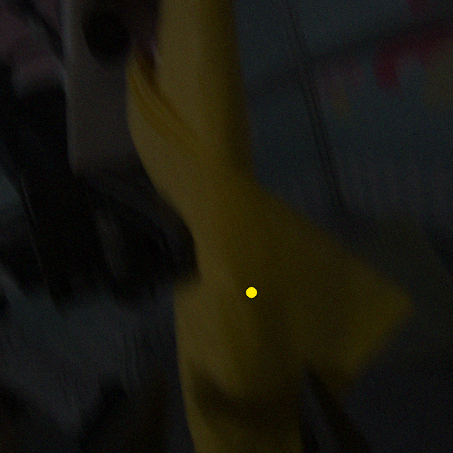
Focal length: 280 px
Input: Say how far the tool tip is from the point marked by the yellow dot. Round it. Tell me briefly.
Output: Estimated at 4 centimetres.
